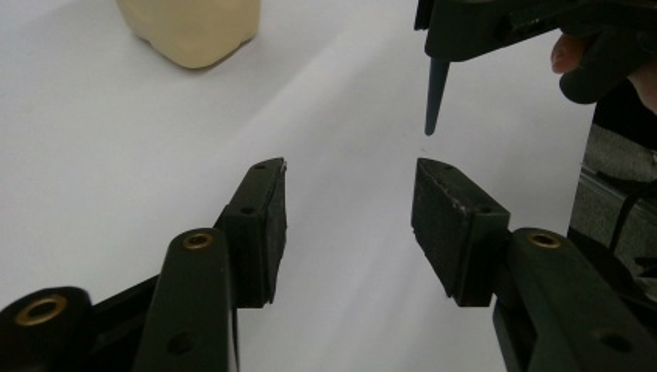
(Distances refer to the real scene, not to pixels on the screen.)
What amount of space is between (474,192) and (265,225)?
0.171ft

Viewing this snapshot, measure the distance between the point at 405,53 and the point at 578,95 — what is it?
162 mm

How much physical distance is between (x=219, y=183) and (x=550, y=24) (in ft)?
0.610

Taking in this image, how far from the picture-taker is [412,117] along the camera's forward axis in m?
0.278

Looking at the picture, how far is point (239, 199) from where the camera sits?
0.274ft

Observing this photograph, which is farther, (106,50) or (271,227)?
(106,50)

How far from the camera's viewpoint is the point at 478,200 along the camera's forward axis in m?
0.079

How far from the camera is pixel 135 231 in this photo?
192mm

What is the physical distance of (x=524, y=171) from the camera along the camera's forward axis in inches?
10.68

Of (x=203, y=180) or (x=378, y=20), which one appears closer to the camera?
(x=203, y=180)

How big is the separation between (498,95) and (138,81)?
0.306 metres

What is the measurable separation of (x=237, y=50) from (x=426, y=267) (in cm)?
22.5

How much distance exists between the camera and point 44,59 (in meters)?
0.238

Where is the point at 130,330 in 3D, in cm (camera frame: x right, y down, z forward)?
(-3.8, 2.8, 6.5)

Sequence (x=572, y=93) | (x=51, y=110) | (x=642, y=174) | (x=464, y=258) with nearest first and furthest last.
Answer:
(x=464, y=258)
(x=572, y=93)
(x=51, y=110)
(x=642, y=174)

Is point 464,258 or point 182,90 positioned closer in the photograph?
point 464,258

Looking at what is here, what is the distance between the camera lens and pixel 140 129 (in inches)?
8.85

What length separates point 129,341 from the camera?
2.53 inches

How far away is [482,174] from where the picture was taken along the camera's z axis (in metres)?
0.262

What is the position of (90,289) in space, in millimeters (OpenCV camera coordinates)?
(-123, 54, 173)

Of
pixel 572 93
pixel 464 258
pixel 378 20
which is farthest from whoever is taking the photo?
pixel 378 20

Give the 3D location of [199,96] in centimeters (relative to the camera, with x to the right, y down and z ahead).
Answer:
(-9.4, -6.5, 24.7)

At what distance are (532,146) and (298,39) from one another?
0.739ft
